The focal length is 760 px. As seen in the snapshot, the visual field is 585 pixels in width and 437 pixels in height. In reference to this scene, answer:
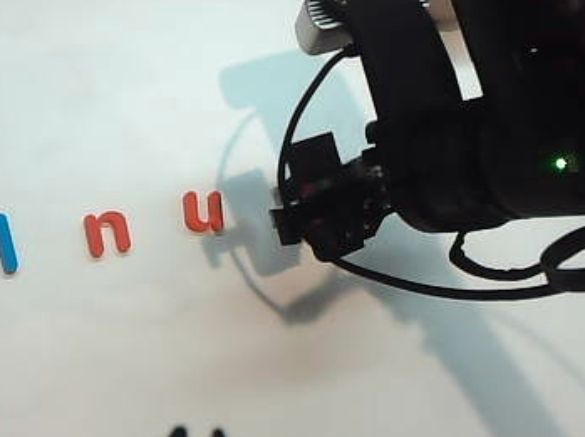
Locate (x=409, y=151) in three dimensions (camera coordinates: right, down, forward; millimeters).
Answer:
(54, -31, 348)

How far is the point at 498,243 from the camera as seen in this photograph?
52.2cm

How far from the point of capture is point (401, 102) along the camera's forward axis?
35.7 cm

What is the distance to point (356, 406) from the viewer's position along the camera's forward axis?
44.6cm

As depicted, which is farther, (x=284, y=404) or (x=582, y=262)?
(x=582, y=262)

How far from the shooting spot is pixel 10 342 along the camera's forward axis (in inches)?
15.19

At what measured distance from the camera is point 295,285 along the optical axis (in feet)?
1.493

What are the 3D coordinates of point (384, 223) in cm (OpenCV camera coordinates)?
(5.9, 0.3, 49.2)

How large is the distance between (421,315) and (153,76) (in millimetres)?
223

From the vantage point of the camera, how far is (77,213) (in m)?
0.418

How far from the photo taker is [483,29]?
27.9 centimetres

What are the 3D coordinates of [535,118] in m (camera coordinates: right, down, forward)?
(0.089, -0.037, 0.279)

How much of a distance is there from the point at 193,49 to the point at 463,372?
263 mm

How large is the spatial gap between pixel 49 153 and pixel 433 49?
0.713 feet

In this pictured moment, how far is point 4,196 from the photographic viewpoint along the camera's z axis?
40.6 centimetres

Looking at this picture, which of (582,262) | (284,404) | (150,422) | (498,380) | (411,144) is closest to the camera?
(411,144)

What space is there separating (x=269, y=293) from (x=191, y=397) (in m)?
0.074

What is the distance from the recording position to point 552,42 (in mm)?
266

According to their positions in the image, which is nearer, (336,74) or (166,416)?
(166,416)

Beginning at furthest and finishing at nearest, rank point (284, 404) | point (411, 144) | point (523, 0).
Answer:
point (284, 404)
point (411, 144)
point (523, 0)

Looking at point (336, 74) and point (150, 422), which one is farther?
point (336, 74)

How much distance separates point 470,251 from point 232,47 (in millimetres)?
207

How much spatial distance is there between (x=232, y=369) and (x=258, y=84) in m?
0.182
